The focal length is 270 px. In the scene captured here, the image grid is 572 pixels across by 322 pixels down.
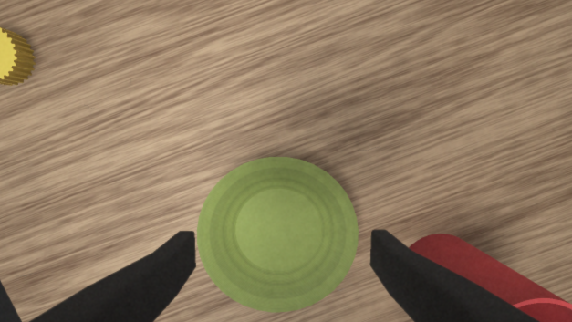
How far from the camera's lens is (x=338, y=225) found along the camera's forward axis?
0.272m

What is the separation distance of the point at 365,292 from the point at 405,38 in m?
0.267

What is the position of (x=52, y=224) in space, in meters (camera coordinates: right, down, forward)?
(-0.239, 0.066, 0.280)

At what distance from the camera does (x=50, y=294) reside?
0.288m

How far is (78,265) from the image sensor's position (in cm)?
28.5

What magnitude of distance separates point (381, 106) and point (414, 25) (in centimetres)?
8.4

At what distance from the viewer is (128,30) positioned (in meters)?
0.262

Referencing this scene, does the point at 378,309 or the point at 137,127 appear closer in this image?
the point at 137,127

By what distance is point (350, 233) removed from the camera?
0.266 metres

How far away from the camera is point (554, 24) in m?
0.267

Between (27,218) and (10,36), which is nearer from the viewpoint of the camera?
(10,36)

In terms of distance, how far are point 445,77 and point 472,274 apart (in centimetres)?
18.4

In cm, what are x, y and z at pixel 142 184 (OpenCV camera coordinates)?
(-14.6, 2.4, 27.7)

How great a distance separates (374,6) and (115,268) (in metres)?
0.374

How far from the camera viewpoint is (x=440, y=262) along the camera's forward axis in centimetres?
24.3

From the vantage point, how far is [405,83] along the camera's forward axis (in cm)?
27.1
